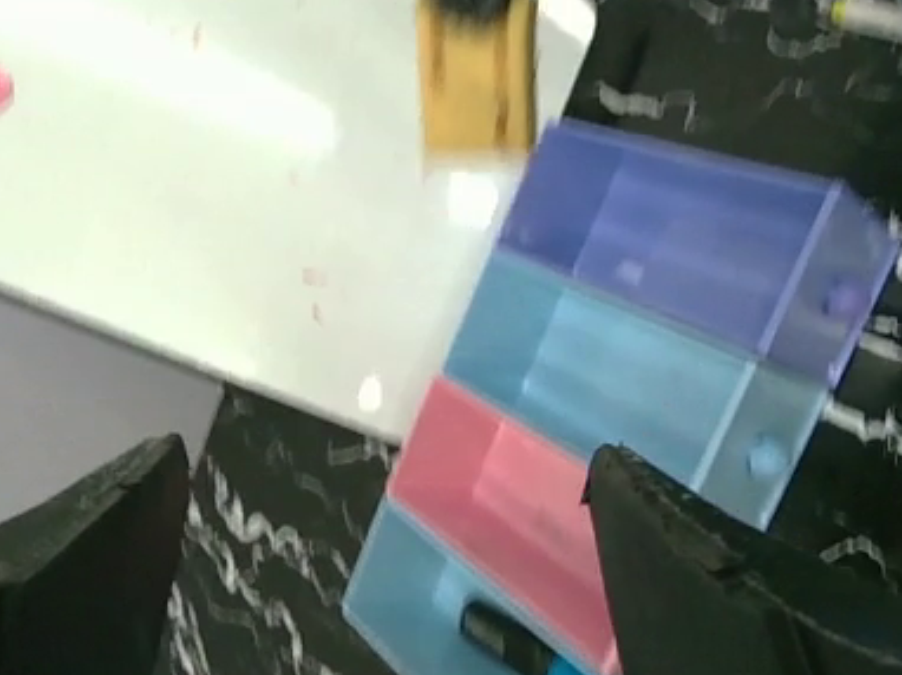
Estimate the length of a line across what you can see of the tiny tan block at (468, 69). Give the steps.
Actual size: about 2.1 cm
Edges: (421, 69), (532, 69)
Apparent size = 532 - 421 = 111 px
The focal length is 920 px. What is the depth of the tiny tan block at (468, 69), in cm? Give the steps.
Distance = focal length * actual size / apparent size = 920 * 2.1 / 111 = 17.4 cm
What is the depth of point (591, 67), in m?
0.56
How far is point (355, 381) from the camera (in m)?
0.56
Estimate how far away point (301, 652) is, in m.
0.65
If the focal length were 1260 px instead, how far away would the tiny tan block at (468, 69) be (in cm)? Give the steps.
Distance = focal length * actual size / apparent size = 1260 * 2.1 / 111 = 23.8 cm
